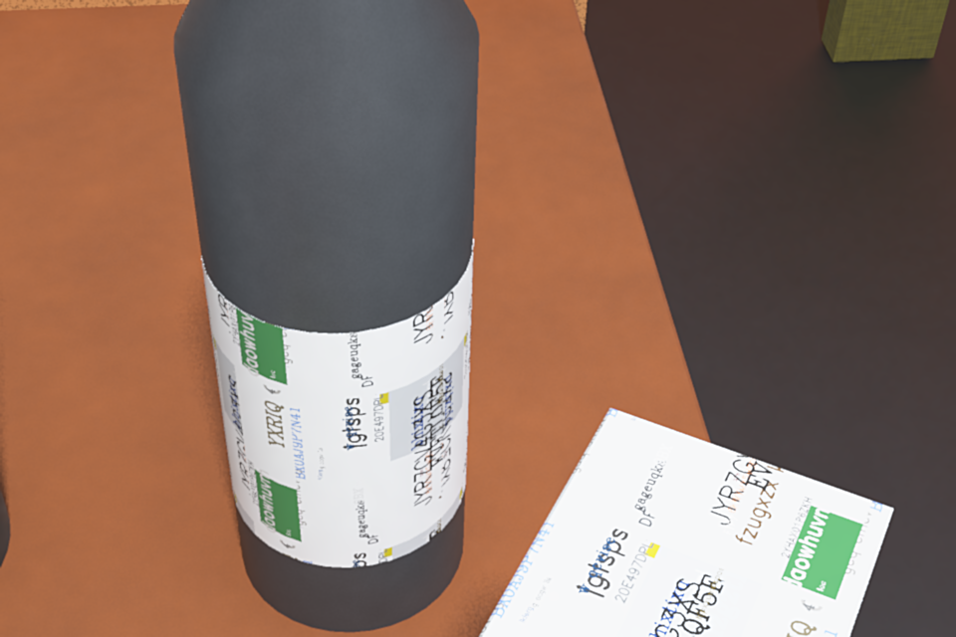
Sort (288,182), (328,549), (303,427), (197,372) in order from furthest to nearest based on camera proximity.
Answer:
(197,372) → (328,549) → (303,427) → (288,182)

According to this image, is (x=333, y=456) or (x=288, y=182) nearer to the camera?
(x=288, y=182)

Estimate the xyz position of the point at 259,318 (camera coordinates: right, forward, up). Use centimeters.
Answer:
(-6.7, 44.5, 0.0)

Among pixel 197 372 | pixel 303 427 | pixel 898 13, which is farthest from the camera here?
pixel 898 13

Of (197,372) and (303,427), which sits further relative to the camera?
(197,372)

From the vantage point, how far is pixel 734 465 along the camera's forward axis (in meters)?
0.317

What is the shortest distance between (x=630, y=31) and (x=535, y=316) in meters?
1.423

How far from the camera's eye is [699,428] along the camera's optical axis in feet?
2.064

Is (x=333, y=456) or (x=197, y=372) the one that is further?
(x=197, y=372)

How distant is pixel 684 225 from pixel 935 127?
40.5cm

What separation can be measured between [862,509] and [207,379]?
39.0 cm

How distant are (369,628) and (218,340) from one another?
138mm

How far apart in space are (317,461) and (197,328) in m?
0.203

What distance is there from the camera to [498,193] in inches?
29.35

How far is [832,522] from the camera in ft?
1.004

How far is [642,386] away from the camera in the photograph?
0.647 m

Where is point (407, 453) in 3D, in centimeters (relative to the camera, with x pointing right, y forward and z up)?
(-2.4, 48.9, -4.5)

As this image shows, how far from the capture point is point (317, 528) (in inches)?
19.94

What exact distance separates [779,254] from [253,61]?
4.467ft

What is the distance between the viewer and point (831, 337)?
5.203 feet

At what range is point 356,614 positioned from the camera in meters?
0.540

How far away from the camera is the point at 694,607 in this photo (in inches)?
11.38

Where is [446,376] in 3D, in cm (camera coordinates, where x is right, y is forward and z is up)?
(-1.0, 48.1, -1.9)
